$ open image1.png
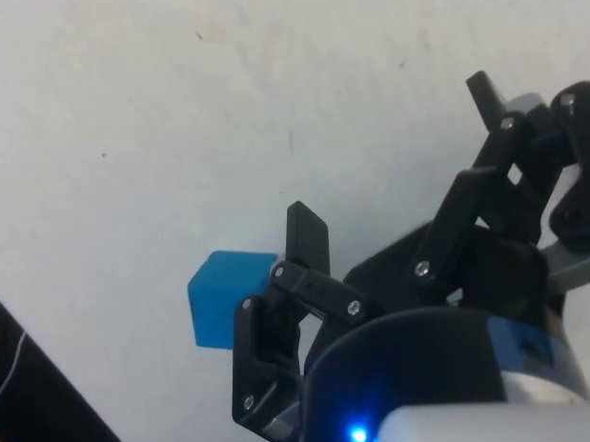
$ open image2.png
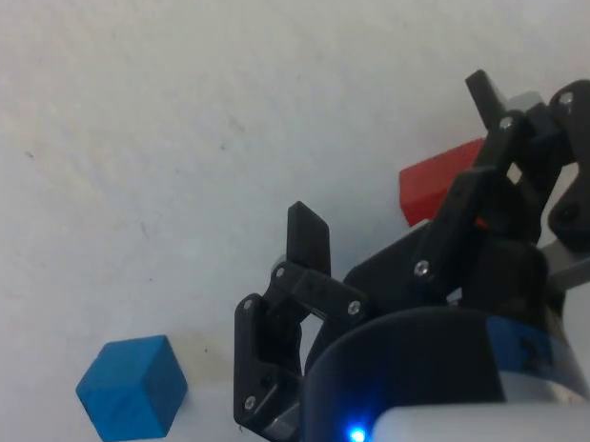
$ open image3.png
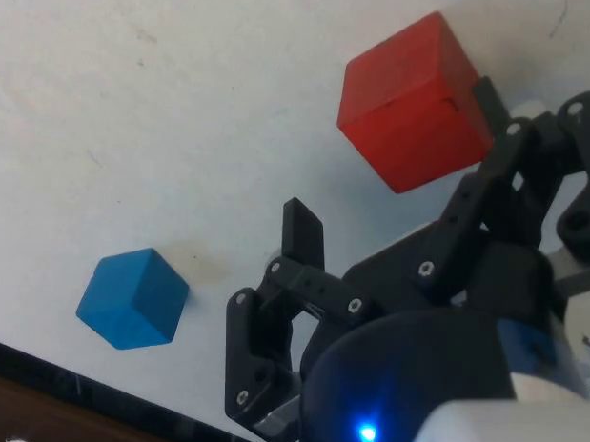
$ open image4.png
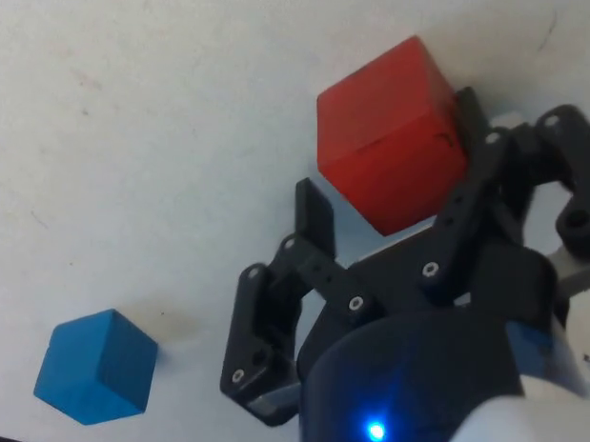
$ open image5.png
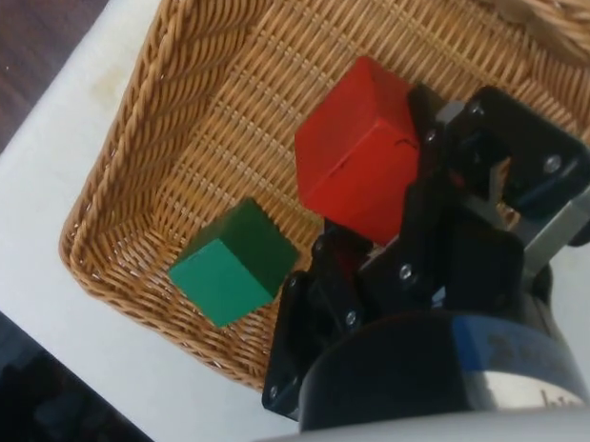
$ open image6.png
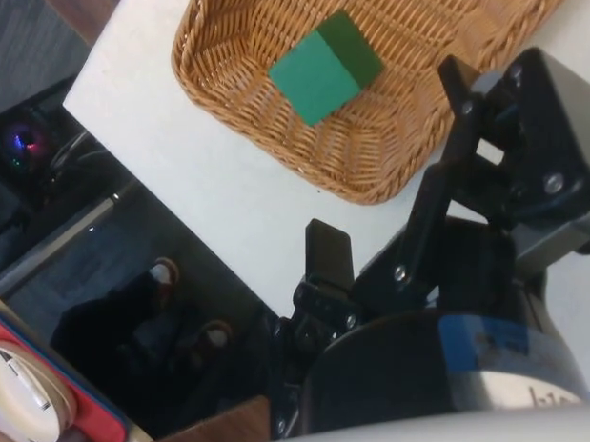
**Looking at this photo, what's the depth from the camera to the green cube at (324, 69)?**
37.9 centimeters

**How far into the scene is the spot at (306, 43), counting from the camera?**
37.5 centimeters

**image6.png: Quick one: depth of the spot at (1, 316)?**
102.7 centimeters

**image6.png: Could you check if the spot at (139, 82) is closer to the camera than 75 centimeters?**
yes

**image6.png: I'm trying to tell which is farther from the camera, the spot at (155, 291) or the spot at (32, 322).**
the spot at (32, 322)

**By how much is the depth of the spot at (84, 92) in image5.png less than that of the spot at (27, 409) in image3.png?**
38.5 centimeters

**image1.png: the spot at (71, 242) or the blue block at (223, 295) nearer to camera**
the blue block at (223, 295)

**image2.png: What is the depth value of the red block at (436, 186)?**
29.1 centimeters

